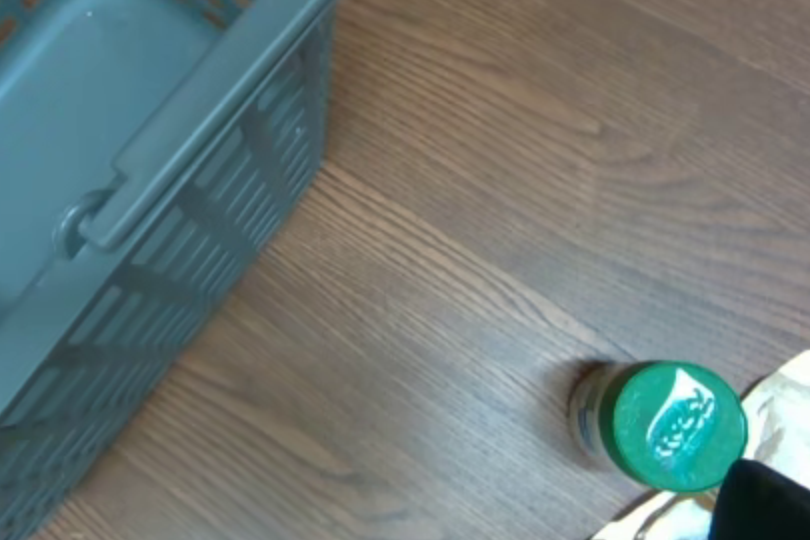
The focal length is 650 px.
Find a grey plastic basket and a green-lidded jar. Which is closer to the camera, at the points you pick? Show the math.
Grey plastic basket: pixel (3, 105), depth ≈ 44.4 cm
Green-lidded jar: pixel (655, 411), depth ≈ 32.3 cm
Depths: 32.3 < 44.4
Closer to the camera: green-lidded jar
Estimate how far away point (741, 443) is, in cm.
31.7
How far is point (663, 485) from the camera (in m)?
0.318
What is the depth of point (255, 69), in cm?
19.8
